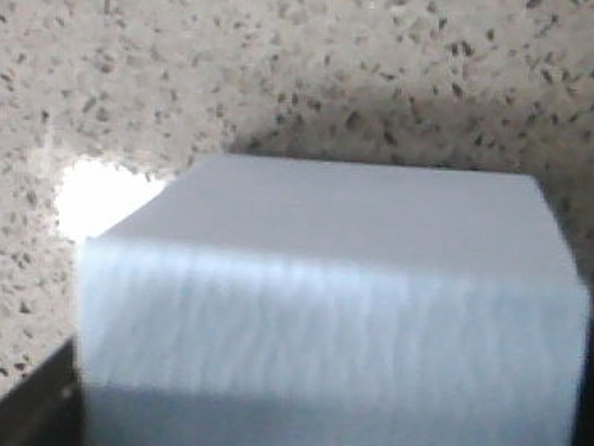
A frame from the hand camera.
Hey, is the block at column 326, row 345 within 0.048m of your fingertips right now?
Yes.

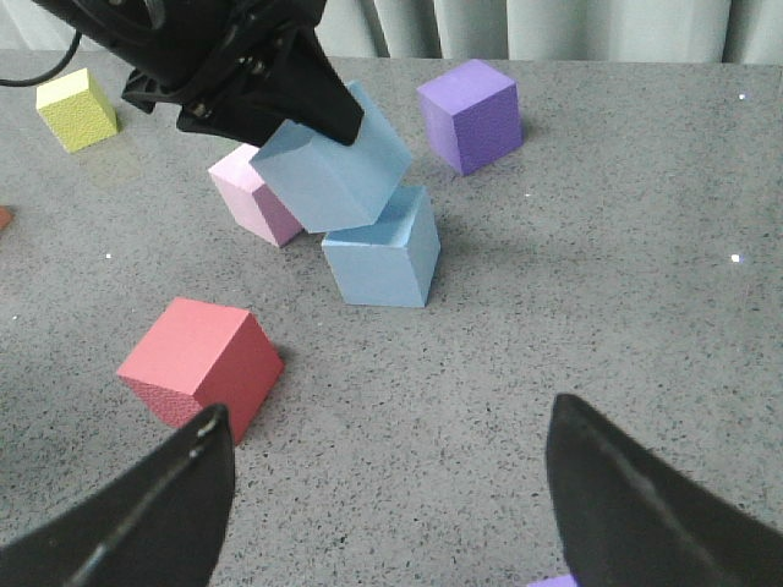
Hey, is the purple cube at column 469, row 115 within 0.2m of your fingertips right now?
No.

